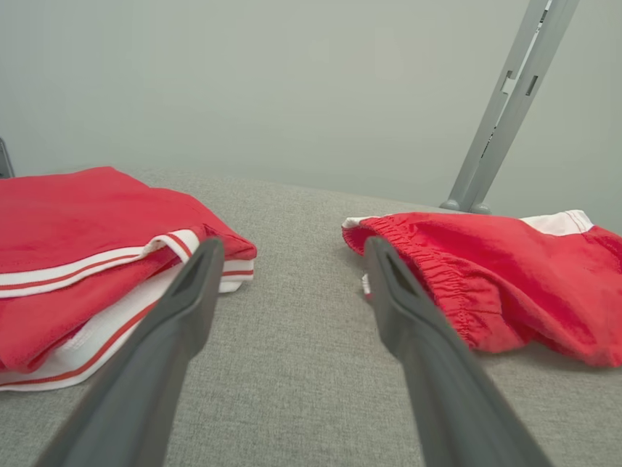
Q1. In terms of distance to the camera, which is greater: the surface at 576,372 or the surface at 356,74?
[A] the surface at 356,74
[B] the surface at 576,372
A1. A

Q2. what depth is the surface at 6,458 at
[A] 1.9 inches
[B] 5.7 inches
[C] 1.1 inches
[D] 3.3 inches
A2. B

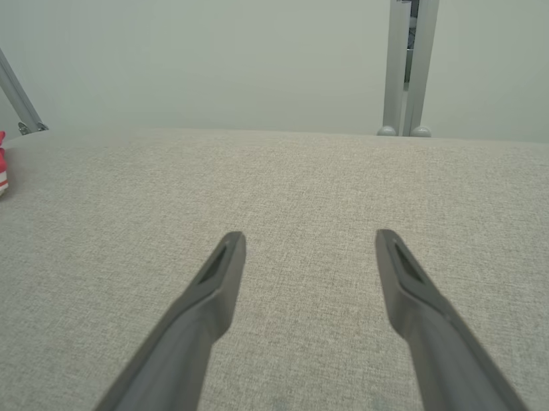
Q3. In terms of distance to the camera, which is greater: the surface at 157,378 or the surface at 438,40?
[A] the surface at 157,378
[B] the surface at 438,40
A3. B

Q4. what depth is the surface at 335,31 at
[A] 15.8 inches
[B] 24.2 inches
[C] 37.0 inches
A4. B

